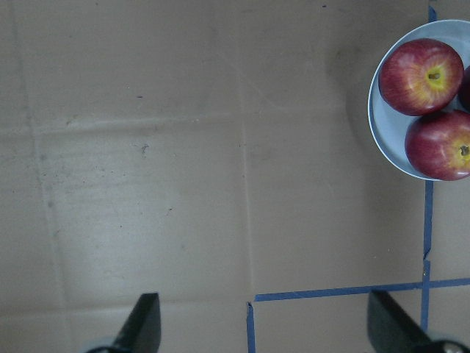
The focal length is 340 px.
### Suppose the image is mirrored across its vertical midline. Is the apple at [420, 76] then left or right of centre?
left

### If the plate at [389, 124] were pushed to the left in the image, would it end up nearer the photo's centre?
yes

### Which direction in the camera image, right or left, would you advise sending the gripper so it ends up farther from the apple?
left

